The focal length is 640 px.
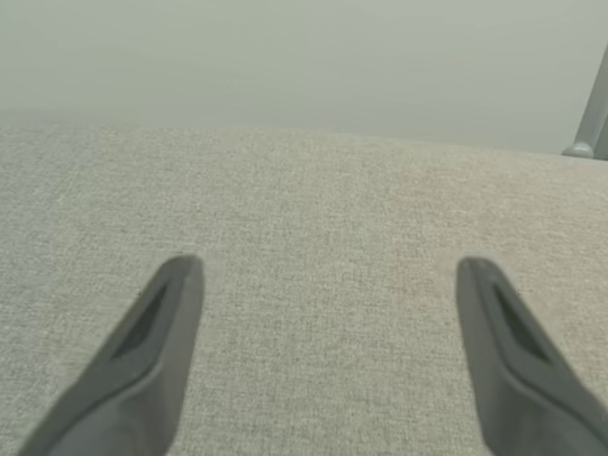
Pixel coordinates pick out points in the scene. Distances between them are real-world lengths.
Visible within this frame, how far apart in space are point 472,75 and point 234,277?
1.681 feet

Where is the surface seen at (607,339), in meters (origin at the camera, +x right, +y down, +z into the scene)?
(0.127, 0.047, 0.264)

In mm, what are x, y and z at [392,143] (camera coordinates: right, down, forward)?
(60, -55, 425)

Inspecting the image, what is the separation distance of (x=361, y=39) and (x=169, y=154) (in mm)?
371

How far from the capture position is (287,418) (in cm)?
21.9

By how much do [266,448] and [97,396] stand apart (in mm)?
139

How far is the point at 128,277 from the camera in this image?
276 mm

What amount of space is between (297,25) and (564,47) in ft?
0.944

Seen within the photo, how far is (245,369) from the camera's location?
0.237 metres

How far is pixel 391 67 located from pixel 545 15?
16.7cm

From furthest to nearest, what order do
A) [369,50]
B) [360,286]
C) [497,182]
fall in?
[369,50]
[497,182]
[360,286]

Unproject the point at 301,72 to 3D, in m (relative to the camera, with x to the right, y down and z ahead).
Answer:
(-0.001, -0.169, 0.707)

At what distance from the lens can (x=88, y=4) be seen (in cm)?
67.0

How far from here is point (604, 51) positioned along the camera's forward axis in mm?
694

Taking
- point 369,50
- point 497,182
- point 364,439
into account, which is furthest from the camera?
point 369,50

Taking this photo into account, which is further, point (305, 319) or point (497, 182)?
point (497, 182)

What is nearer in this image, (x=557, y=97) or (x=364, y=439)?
(x=364, y=439)

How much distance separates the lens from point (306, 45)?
2.257 feet

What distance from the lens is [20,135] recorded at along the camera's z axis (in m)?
0.391

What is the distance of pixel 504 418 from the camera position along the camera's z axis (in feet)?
0.286

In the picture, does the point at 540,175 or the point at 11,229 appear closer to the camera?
the point at 11,229

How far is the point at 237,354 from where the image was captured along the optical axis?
0.242m

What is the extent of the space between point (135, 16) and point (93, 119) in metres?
0.300
